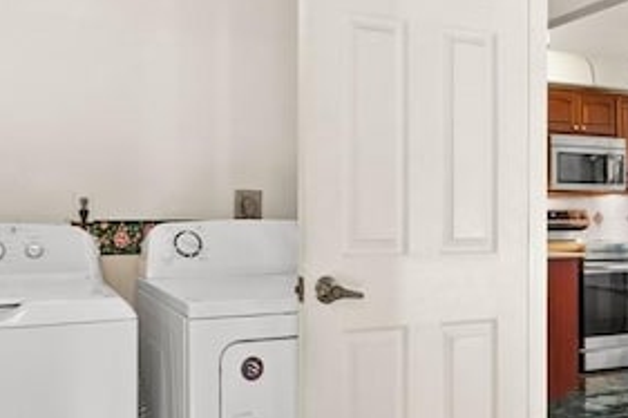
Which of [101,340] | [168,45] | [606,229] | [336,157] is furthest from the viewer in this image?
[606,229]

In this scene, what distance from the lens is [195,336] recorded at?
55.0 inches

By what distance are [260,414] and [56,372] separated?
1.71 feet

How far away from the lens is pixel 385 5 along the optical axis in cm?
160

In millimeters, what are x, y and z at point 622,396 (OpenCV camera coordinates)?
(1827, 1153, 4029)

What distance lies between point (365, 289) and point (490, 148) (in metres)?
0.56

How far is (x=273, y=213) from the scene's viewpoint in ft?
8.34

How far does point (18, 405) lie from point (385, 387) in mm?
902

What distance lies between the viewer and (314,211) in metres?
1.47

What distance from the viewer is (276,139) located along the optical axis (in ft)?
8.41

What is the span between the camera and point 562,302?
411cm

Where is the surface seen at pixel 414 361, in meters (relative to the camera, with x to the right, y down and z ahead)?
(0.25, 0.40, 1.63)

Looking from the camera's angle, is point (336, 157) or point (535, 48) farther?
point (535, 48)

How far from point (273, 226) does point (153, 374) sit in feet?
2.19

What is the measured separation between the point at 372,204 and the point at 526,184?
1.73 feet

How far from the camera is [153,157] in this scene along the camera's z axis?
2.29 m

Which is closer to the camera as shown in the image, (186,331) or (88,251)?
(186,331)

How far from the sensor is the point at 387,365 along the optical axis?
1.59m

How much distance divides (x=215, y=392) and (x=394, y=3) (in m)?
1.08

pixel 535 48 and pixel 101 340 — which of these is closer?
pixel 101 340

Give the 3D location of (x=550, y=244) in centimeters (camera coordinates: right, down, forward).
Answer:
(157, 25, 447)

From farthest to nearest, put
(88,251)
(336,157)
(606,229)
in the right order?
(606,229) > (88,251) > (336,157)

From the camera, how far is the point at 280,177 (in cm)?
257
